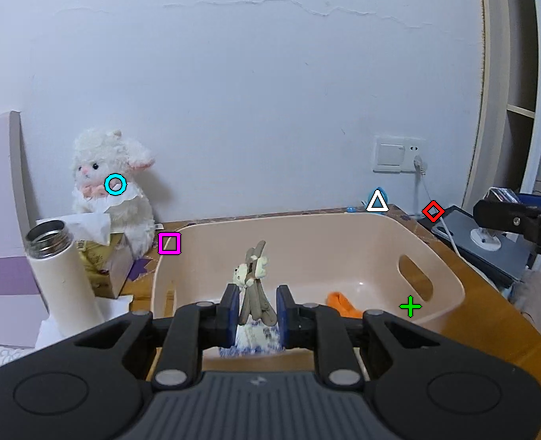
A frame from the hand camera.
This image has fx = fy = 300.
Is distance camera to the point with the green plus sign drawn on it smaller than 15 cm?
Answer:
no
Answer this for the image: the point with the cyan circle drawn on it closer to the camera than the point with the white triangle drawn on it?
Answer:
yes
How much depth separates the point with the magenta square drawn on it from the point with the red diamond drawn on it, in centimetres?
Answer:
47.8 cm
